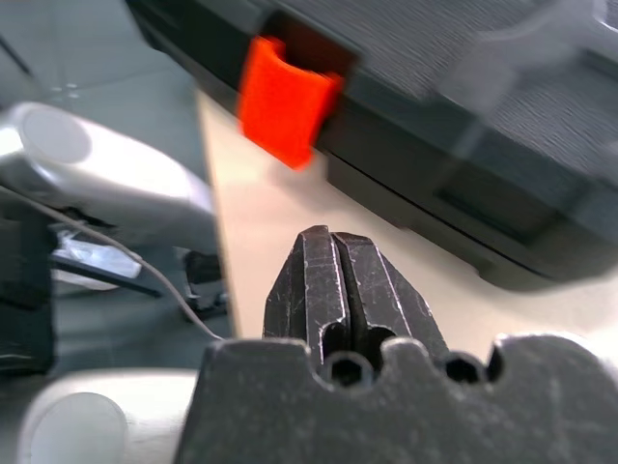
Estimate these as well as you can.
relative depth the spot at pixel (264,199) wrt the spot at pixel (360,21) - 5.6cm
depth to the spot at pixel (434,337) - 6.3cm
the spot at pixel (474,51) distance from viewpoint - 14.0cm
